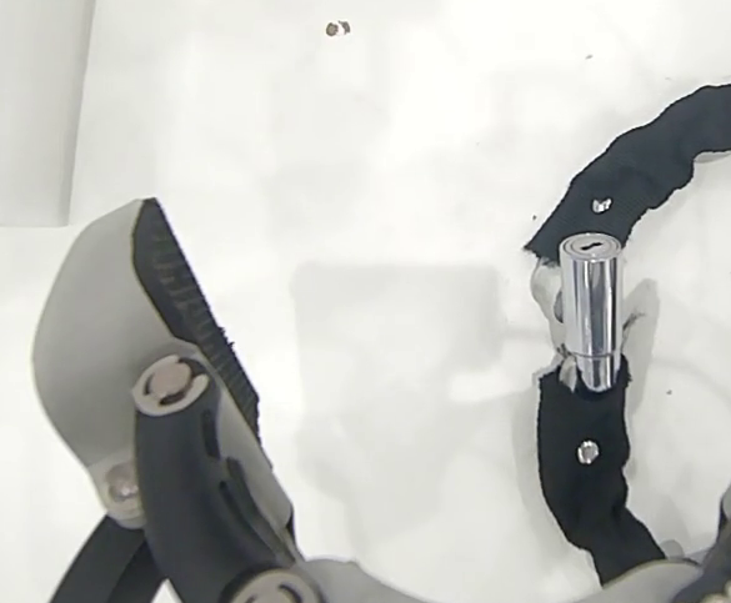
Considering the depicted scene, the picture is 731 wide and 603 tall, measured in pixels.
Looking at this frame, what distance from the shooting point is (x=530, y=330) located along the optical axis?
210mm

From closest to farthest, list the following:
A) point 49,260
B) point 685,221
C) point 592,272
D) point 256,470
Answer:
point 256,470 < point 592,272 < point 685,221 < point 49,260

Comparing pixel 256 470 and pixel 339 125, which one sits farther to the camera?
pixel 339 125

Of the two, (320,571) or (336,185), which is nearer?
(320,571)

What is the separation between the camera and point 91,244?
4.39 inches

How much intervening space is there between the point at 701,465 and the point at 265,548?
0.17m

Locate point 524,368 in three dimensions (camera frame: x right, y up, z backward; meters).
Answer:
(0.056, -0.024, -0.211)

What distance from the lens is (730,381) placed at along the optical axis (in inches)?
7.63

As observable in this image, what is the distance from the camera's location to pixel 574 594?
0.678 feet

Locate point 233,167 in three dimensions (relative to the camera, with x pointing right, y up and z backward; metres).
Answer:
(-0.049, 0.050, -0.234)

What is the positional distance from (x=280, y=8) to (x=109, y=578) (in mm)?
205

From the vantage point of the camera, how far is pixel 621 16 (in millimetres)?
203

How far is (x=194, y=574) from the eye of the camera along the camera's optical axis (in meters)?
0.08

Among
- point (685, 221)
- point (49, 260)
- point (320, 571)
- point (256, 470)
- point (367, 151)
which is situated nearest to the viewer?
point (320, 571)

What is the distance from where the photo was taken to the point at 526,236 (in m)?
0.21

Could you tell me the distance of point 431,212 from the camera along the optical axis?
0.22 meters

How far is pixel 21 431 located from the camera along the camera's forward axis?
246 mm

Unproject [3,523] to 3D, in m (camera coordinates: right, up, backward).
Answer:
(-0.127, -0.078, -0.247)

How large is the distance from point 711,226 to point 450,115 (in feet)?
0.34

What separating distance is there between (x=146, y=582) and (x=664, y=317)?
173 millimetres

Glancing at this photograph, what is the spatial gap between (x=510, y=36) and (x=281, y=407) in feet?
0.53

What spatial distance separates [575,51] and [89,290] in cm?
18.2

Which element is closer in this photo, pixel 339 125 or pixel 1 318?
pixel 339 125
